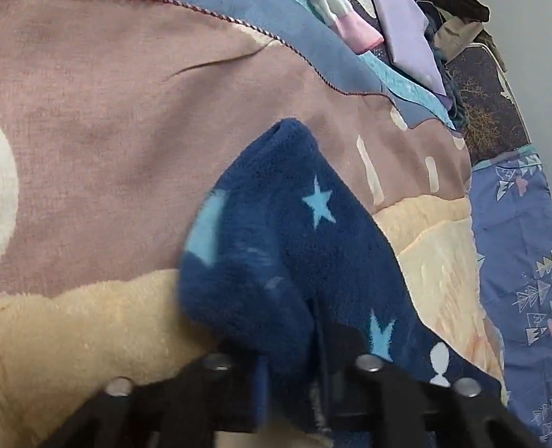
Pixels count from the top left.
[request] Which one is more distant from the lens: pixel 550,306 or pixel 410,411?
[reply] Comparing pixel 550,306 with pixel 410,411, the object at greater depth is pixel 550,306.
[request] camera to the folded lilac cloth distance pls
I need it in cm. If something is missing from the image, reply "None".
[reply] The distance from the camera to the folded lilac cloth is 51 centimeters.
